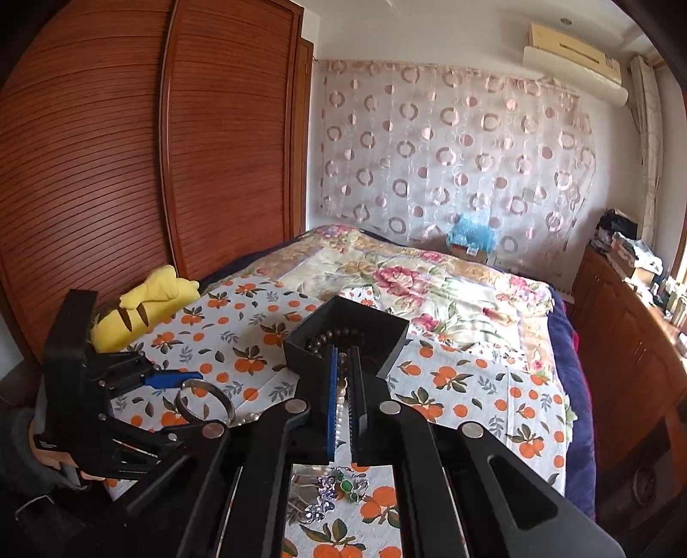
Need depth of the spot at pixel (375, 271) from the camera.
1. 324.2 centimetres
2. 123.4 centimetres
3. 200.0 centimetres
2
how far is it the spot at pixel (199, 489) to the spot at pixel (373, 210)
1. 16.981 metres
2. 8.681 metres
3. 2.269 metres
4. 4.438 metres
3
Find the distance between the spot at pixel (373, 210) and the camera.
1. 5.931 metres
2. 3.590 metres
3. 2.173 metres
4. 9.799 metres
3
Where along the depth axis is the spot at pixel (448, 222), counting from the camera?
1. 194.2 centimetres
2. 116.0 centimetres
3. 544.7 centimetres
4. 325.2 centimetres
1
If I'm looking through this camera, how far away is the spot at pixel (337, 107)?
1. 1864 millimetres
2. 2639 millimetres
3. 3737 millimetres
1
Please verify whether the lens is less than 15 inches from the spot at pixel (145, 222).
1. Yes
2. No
2
